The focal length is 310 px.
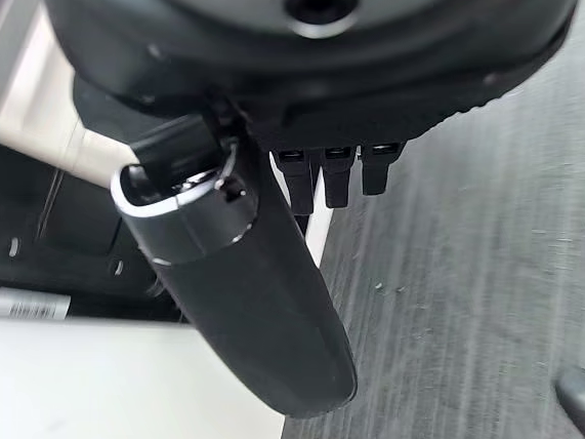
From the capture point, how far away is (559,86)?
0.60 metres

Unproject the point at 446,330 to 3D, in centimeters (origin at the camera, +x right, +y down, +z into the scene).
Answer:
(28.7, 20.8, 55.6)

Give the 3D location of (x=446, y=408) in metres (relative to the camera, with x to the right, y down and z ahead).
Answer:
(0.269, 0.332, 0.514)

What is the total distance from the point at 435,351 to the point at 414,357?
1.65 inches

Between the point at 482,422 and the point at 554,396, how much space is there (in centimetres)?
11.7

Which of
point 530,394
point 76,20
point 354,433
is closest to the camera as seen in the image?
point 76,20

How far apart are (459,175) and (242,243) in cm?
69.0

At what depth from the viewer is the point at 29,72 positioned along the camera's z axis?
1.008ft

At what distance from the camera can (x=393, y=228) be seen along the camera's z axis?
685mm

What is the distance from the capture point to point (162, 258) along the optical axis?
0.06 metres

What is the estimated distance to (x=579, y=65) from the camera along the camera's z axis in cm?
59.5

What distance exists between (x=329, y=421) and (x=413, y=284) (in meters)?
0.33

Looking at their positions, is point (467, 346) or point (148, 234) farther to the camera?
point (467, 346)

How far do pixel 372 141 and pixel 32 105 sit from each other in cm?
37.0

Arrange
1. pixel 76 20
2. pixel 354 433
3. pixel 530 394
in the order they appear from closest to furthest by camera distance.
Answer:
pixel 76 20 → pixel 530 394 → pixel 354 433

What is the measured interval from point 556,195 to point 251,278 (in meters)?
0.68

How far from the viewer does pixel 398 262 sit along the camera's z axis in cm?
65.3

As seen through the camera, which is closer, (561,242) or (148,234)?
(148,234)

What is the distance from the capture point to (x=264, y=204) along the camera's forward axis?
0.222 feet

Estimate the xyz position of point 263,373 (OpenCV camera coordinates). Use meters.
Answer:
(-0.008, 0.044, 0.084)

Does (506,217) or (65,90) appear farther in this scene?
(506,217)

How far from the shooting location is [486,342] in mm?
519

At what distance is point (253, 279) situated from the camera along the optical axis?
0.07 meters
